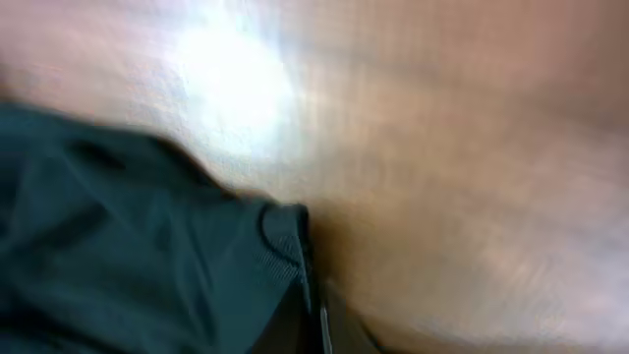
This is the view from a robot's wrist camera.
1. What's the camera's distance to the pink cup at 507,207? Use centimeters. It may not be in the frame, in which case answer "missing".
missing
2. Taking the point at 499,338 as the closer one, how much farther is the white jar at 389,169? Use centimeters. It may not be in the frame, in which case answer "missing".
missing
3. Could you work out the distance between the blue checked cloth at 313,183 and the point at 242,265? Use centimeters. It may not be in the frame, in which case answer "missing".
missing
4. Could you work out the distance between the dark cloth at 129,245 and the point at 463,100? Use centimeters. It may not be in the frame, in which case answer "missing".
20.3
